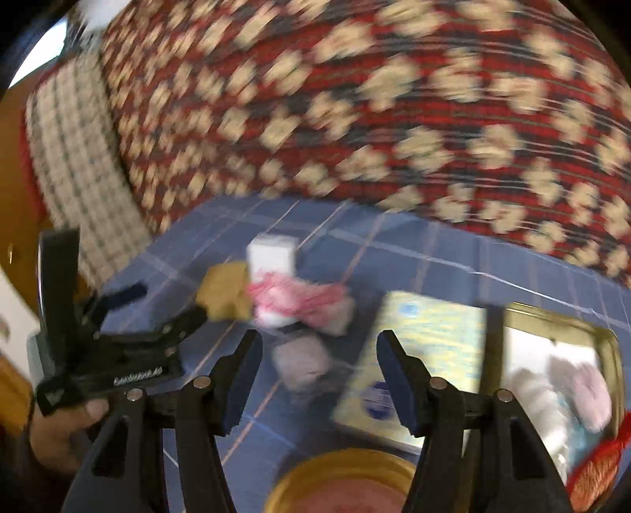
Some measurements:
Give me the depth of the point at 162,296.
A. 0.517 m
B. 0.202 m
C. 0.323 m

C. 0.323 m

Guess how far the point at 181,355 is from the lens.
A. 0.244 m
B. 0.380 m

A. 0.244 m

Depth-wise, which is further back, the point at 500,272 or the point at 404,185?
A. the point at 404,185
B. the point at 500,272

A. the point at 404,185

